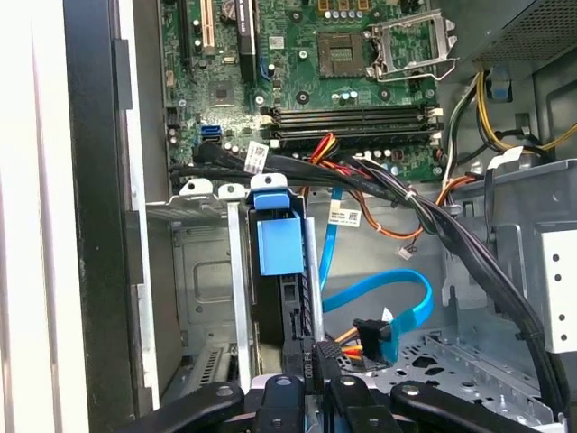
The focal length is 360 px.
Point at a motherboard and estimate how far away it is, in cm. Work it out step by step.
Position in the image: (273, 72)
Edge pixels: (165, 90), (435, 90)
Apparent size = 435 - 165 = 270 px
Physical size ~ 24.2 cm
Distance from the camera = focal length * physical size / apparent size = 360 * 24.2 / 270 = 32.3 cm
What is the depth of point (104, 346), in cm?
14.5
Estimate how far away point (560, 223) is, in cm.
20.5
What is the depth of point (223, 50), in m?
0.311
